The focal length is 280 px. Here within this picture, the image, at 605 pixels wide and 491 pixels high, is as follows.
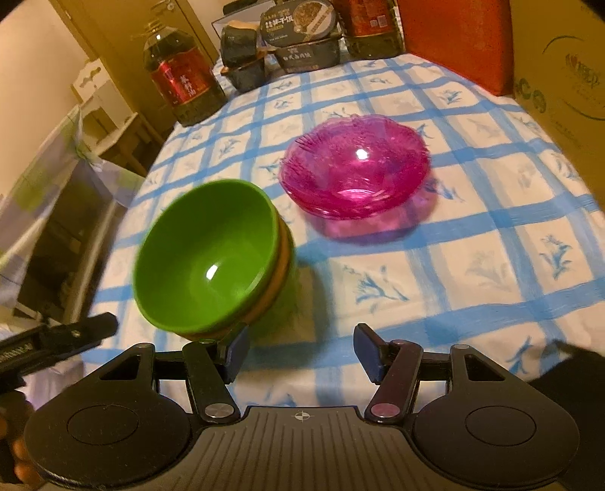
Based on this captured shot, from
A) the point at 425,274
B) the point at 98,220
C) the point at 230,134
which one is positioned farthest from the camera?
the point at 98,220

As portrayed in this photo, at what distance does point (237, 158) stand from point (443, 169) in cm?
35.9

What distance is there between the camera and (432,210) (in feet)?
1.009

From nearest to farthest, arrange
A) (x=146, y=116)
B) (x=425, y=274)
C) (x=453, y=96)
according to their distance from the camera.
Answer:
(x=425, y=274) → (x=453, y=96) → (x=146, y=116)

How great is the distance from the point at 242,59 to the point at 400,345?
78.3cm

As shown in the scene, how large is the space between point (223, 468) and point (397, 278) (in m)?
0.261

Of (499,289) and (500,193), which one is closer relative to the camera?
(499,289)

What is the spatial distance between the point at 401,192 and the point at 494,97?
1.237 ft

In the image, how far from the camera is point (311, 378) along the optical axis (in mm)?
258

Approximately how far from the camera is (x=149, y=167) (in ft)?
5.597

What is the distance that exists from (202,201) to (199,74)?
565 millimetres

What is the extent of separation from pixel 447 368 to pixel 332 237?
0.261 metres

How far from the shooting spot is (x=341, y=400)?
0.778ft

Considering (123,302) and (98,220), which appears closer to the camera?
(123,302)

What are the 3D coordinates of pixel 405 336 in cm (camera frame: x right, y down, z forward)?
(9.8, 6.9, 24.6)

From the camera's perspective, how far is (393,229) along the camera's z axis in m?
0.314

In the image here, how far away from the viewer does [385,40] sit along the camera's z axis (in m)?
0.536

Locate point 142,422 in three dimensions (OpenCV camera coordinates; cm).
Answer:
(-3.4, 3.5, 4.8)

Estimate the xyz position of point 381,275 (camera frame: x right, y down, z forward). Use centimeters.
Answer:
(8.3, 1.4, 28.2)

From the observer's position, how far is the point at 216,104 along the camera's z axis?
2.222 ft

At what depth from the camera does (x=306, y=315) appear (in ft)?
0.975

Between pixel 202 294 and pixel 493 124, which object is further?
pixel 493 124

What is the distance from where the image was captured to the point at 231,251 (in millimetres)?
307
